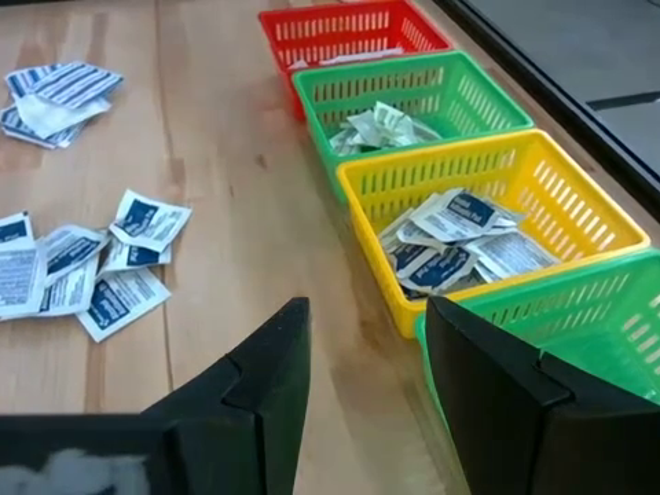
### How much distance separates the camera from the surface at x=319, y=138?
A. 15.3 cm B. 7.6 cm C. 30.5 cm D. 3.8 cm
C

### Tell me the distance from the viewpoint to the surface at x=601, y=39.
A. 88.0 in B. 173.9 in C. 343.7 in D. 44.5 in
A

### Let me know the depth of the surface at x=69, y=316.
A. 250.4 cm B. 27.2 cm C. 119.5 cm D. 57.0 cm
B

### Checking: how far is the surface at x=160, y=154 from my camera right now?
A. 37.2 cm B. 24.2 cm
A

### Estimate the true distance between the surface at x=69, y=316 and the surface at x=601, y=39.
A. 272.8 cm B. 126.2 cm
A

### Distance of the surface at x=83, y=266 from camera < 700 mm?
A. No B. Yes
B

